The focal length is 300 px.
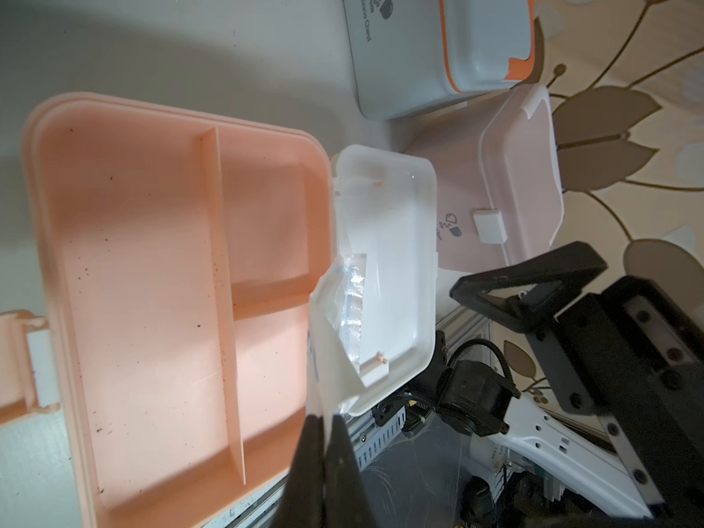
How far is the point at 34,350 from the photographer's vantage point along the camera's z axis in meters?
0.113

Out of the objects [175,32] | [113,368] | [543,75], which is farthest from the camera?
[543,75]

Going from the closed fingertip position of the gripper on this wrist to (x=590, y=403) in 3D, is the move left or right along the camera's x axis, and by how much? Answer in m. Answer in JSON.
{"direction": "right", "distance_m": 0.149}

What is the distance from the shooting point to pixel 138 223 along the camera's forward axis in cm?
15.1

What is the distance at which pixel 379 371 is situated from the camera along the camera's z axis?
30.7 centimetres

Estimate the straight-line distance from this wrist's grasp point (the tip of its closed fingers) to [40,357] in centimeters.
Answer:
12.8

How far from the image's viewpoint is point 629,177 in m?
0.503

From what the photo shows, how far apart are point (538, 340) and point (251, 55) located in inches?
13.55

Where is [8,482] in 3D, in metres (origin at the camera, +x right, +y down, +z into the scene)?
(-0.250, 0.149, 0.191)

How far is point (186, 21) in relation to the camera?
0.244 meters

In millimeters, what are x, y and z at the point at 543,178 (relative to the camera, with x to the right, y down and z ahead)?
(253, -107, 418)

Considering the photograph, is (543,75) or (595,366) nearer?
(595,366)

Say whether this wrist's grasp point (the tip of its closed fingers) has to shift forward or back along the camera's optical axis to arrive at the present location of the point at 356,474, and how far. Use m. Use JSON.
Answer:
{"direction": "back", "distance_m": 0.025}

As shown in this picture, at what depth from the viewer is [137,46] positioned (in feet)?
0.727

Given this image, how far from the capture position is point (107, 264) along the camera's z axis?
0.143m

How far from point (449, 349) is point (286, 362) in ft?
1.479

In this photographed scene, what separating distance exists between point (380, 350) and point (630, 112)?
0.514 meters

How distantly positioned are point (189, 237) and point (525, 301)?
22.1 cm

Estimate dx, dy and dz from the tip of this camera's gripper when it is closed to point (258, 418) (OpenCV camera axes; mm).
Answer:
(-60, 55, 115)

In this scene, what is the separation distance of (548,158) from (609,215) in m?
0.206

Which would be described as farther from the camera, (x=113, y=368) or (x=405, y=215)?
(x=405, y=215)

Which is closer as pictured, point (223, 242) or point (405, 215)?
point (223, 242)

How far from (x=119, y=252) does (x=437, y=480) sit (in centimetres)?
68.1

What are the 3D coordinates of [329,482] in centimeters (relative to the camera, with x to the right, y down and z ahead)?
(-0.6, 4.7, 6.7)

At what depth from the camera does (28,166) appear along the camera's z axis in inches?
4.15

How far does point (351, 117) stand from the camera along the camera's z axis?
1.248 ft

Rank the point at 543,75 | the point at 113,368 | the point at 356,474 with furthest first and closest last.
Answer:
the point at 543,75
the point at 113,368
the point at 356,474
